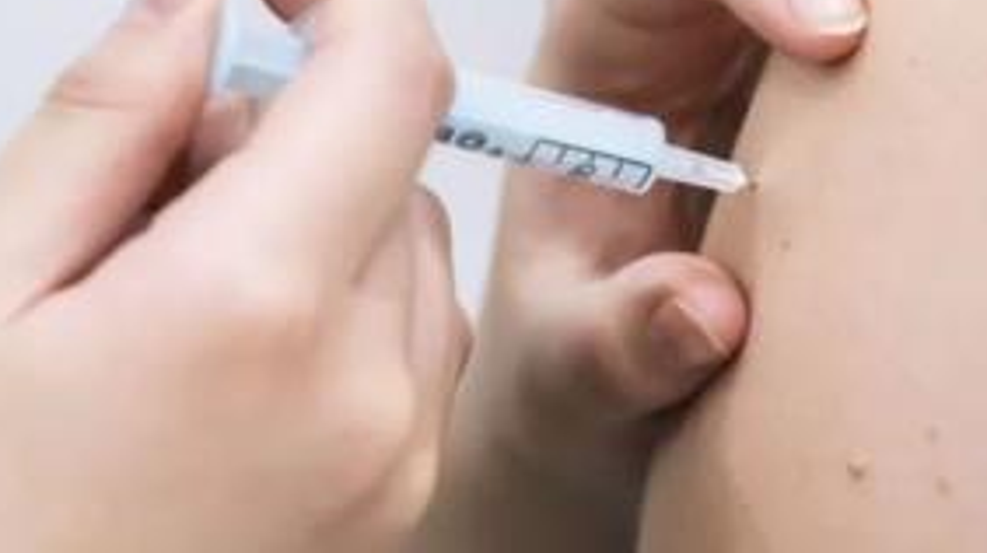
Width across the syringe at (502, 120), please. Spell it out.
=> one centimetre
